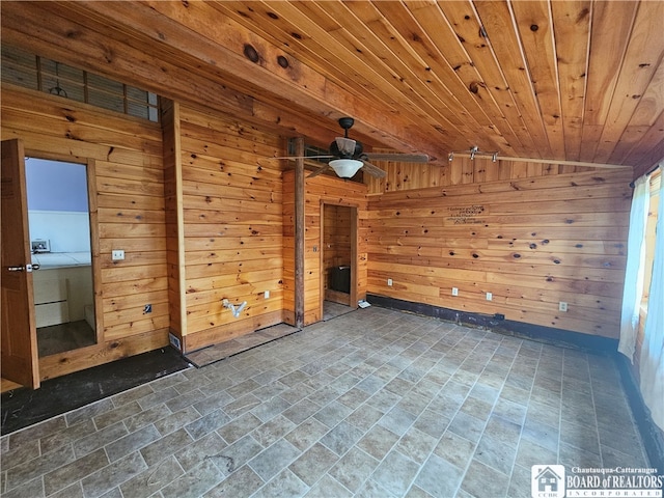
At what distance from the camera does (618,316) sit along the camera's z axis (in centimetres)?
329

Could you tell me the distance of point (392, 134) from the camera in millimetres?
2785

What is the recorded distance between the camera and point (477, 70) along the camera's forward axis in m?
1.50

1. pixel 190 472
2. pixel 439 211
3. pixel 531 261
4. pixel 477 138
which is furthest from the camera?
pixel 439 211

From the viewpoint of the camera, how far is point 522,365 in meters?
3.08

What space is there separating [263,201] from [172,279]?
1.54m

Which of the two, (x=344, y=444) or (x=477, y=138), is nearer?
(x=344, y=444)

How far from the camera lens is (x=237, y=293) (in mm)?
3795

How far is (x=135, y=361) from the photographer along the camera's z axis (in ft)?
10.1

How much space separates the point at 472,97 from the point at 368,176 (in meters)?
3.59

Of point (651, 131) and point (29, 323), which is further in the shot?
point (29, 323)

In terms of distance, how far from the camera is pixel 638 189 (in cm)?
278

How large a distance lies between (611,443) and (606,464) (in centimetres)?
27

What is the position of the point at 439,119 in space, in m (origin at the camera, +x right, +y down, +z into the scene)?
(0.95, -1.14, 2.46)

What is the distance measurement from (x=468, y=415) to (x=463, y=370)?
772 millimetres

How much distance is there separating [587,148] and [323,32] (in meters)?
2.87

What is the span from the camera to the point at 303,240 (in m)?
4.05

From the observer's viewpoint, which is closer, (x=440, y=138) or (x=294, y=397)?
(x=294, y=397)

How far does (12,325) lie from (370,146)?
5085mm

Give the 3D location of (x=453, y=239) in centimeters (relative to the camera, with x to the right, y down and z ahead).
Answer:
(196, -16, 449)

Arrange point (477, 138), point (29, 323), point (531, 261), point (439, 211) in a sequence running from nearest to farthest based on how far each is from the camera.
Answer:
point (29, 323) → point (477, 138) → point (531, 261) → point (439, 211)

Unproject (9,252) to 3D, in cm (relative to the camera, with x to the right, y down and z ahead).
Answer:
(-272, 3, 236)

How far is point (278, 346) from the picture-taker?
3.54 m
